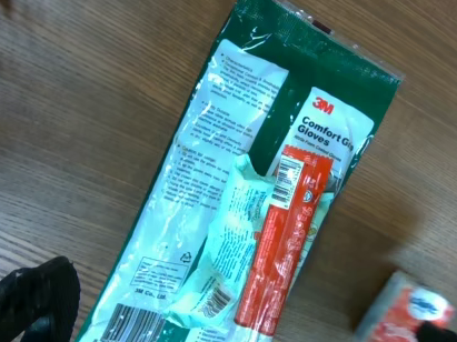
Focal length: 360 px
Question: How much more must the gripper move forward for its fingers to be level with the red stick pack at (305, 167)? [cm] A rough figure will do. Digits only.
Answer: 13

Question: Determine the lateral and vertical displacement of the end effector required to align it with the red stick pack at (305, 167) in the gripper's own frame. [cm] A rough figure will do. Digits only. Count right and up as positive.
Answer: [2, -4]

